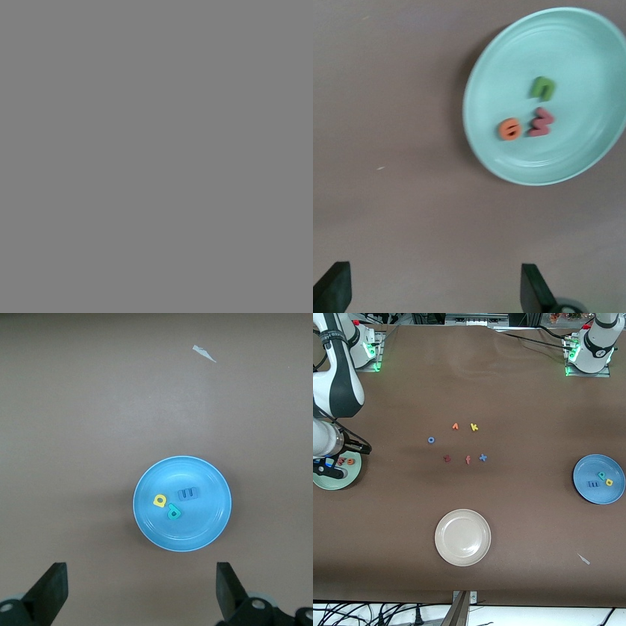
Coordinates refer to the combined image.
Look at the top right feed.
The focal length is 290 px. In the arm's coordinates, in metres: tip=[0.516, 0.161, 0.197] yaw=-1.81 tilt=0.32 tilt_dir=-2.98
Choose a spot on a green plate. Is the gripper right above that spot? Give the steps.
Green plate: pixel (590, 67)
Where the gripper would land: (424, 148)
Offset right in the image ≈ 0.192 m
Offset up in the image ≈ 0.091 m
Image right, in the arm's axes = (cos(yaw), sin(yaw)) = (cos(-1.81), sin(-1.81)) = (-0.237, -0.972)
Image up, in the arm's axes = (-sin(yaw), cos(yaw)) = (0.972, -0.237)
Move = offset right * image right + offset up * image up = 0.192 * (-0.237, -0.972) + 0.091 * (0.972, -0.237) = (0.043, -0.208) m
Goal = tip + move = (0.516, 0.161) + (0.043, -0.208) = (0.559, -0.047) m
Distance to move = sqrt(0.043^2 + (-0.208)^2) = 0.212 m
Lined up (within 0.02 m)? 0.212 >= 0.02, so no
